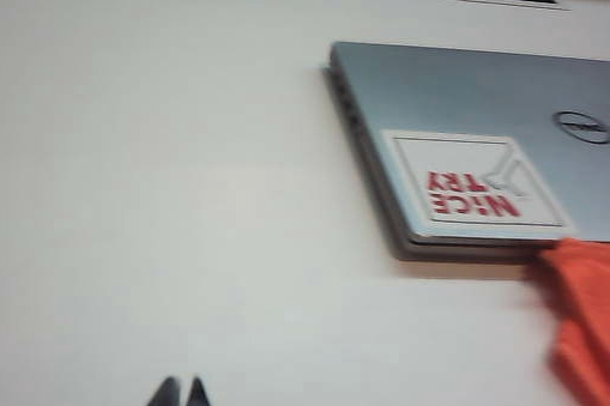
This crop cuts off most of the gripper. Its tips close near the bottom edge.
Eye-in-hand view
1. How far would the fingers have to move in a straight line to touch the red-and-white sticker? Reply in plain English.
Something like 280 mm.
